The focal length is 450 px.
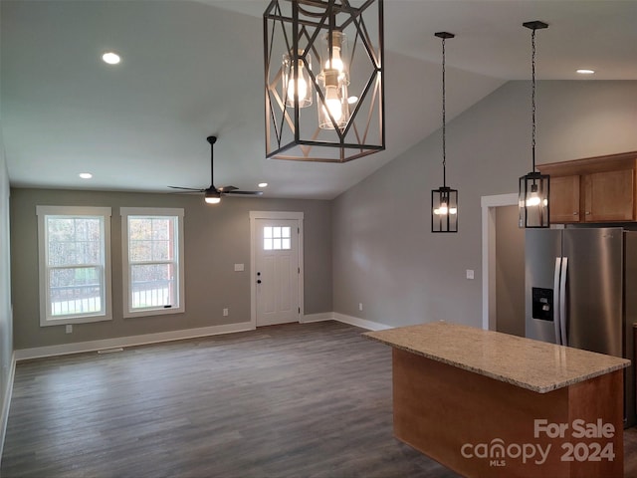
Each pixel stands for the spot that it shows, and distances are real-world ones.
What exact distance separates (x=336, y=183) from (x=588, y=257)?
462 cm

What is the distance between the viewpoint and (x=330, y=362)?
583cm

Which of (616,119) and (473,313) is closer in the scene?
(616,119)

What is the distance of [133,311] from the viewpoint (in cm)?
703

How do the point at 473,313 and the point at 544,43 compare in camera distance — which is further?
the point at 473,313

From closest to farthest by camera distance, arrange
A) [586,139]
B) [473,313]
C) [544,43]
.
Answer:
[544,43] < [586,139] < [473,313]

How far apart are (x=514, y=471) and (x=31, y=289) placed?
6.38 metres

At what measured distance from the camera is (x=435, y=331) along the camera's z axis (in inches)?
139

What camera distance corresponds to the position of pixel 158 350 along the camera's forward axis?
21.9ft

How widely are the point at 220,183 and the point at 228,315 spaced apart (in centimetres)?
235

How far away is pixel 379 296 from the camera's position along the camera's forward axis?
24.8 feet

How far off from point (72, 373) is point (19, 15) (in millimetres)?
4201

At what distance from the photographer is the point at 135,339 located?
7047 mm

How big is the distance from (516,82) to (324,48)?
4.21 meters

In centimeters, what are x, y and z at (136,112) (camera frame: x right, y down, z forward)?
(-184, -129, 455)

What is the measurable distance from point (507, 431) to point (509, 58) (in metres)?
3.01

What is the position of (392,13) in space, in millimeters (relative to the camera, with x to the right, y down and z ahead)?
(491, -1494, 2975)

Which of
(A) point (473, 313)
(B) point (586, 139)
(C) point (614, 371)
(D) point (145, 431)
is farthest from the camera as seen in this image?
(A) point (473, 313)

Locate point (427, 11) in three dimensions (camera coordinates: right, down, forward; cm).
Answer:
(70, -146, 289)

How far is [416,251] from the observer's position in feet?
22.1

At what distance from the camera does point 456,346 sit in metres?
3.05

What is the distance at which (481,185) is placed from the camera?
5.73m

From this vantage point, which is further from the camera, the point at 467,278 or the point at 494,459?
the point at 467,278
